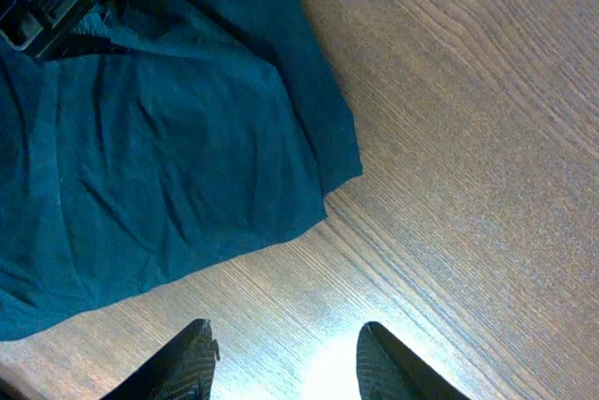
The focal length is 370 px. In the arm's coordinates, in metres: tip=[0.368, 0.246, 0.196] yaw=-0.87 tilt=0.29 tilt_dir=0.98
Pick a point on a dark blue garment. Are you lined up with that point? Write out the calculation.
Dark blue garment: pixel (130, 165)
Where the gripper would land: (307, 212)
Gap right in the picture ≈ -0.137 m
Gap up in the picture ≈ 0.035 m
Picture right, in the arm's axes = (cos(yaw), sin(yaw)) = (cos(-0.87), sin(-0.87)) = (0.645, -0.764)
Picture up, in the arm's axes = (-sin(yaw), cos(yaw)) = (0.764, 0.645)
Move = gap right × picture right + gap up × picture up = -0.137 × (0.645, -0.764) + 0.035 × (0.764, 0.645) = (-0.062, 0.127) m
Goal = tip + move = (0.368, 0.246) + (-0.062, 0.127) = (0.306, 0.373) m
Length of the move = √((-0.062)² + 0.127²) = 0.141 m
Lined up (within 0.02 m)? 0.141 ≥ 0.02, so no
